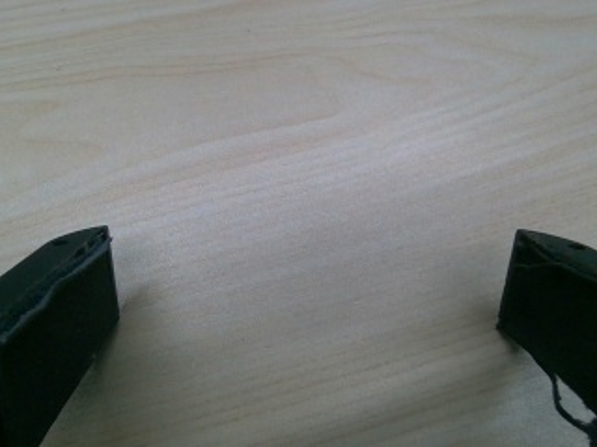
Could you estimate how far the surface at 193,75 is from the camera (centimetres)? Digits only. 13.4
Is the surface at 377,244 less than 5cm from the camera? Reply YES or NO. NO
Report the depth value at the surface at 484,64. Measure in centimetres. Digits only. 14.4
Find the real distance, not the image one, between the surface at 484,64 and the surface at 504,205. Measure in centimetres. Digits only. 5.7
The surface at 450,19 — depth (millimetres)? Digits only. 154
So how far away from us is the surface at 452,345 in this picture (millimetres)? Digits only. 99
